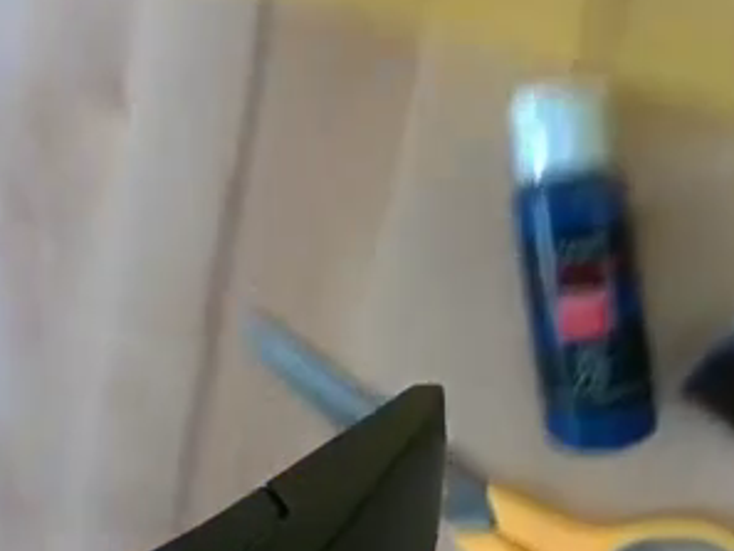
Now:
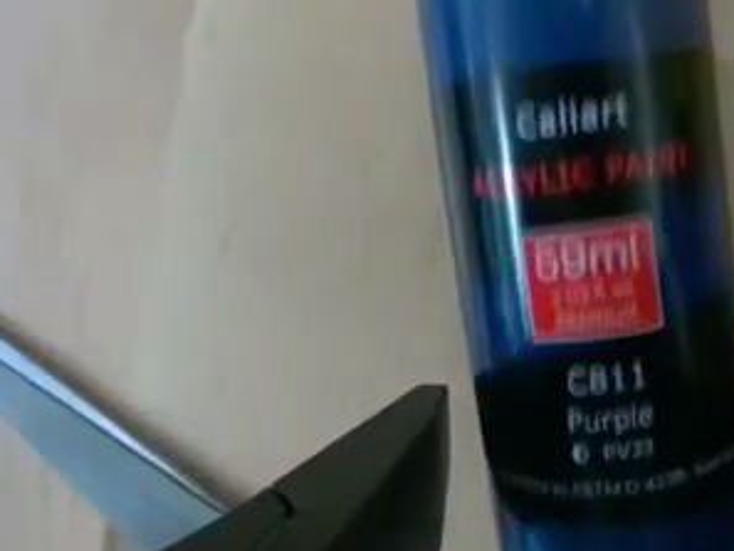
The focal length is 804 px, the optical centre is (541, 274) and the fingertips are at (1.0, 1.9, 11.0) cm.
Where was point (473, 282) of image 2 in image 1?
[533, 314]
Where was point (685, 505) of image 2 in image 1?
[627, 404]
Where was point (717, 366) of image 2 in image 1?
[635, 346]
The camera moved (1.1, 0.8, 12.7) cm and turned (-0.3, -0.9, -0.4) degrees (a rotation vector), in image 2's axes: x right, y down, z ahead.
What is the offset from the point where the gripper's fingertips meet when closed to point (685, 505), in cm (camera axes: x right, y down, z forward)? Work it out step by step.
In image 1: (627, 404)
Lens distortion: small
Corrected for the turn = (627, 404) rotated by (0.3, 0.9, 0.4) degrees = (639, 401)
Disparity in y = 401 − 505 = -104 px
Pixels from centre = 401 − 274 = 127 px
Depth = (focal length × move down − pixels from centre × move ahead) / disparity = (804 × 0.8 − 127 × 12.7) / (-104) = (643.2 − 1612.9) / (-104) = -969.7 / (-104) = 9.3 cm
Right of the camera = (x − centre x) × depth / focal length = (685 − 541) × 9.3 / 804 = 1.7 cm
Down from the camera = (y − centre y) × depth / focal length = (505 − 274) × 9.3 / 804 = 2.7 cm
Offset = (right, down, depth) − fingertips = (1.7, 2.7, 9.3) − (1.0, 1.9, 11.0) = (0.7, 0.8, -1.7) cm
Would the fingertips close on that exact spot? yes
